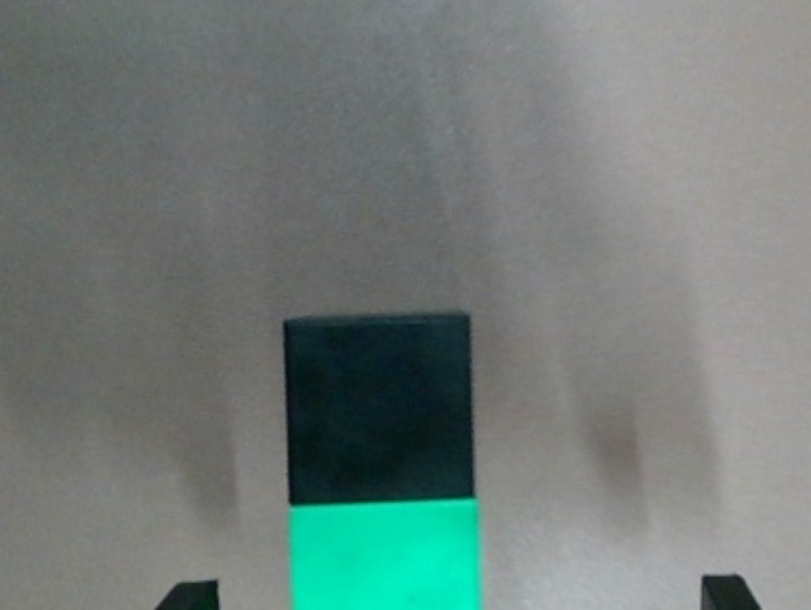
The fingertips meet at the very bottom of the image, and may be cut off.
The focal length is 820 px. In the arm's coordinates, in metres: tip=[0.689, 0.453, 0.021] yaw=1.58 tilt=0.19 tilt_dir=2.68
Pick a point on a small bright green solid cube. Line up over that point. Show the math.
Small bright green solid cube: at (387, 608)
Spot straight below the gripper: (462, 592)
Gap right in the image: about -0.014 m
Gap up in the image: about 0.003 m
Image right, in the arm's axes = (cos(yaw), sin(yaw)) = (cos(1.58), sin(1.58)) = (-0.009, 1.000)
Image up, in the arm's axes = (-sin(yaw), cos(yaw)) = (-1.000, -0.009)
Move = gap right * image right + gap up * image up = -0.014 * (-0.009, 1.000) + 0.003 * (-1.000, -0.009) = (-0.003, -0.014) m
New position = tip + move = (0.689, 0.453) + (-0.003, -0.014) = (0.686, 0.439) m
Length of the move = sqrt((-0.003)^2 + (-0.014)^2) = 0.014 m
Lined up already (within 0.02 m)? 0.014 < 0.02, so yes
